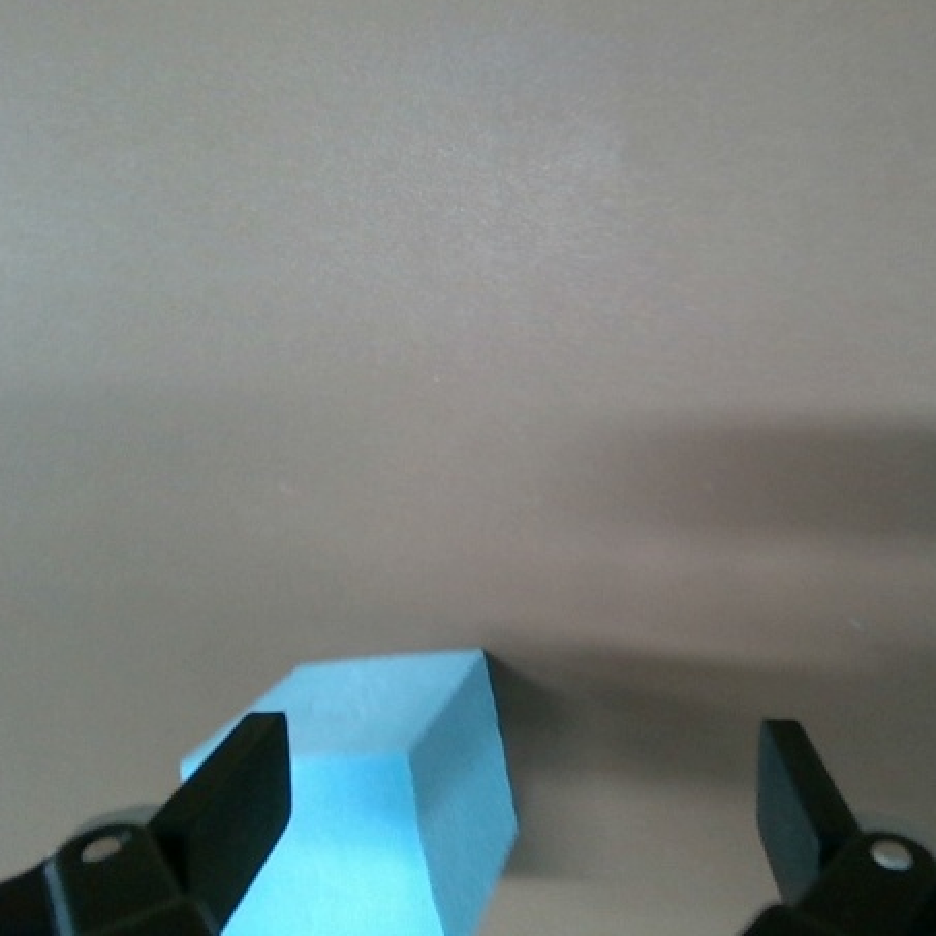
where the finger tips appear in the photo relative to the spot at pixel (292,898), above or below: above
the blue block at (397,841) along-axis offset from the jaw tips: 1.1 cm
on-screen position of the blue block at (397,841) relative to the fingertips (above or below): below
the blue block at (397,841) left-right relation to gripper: left
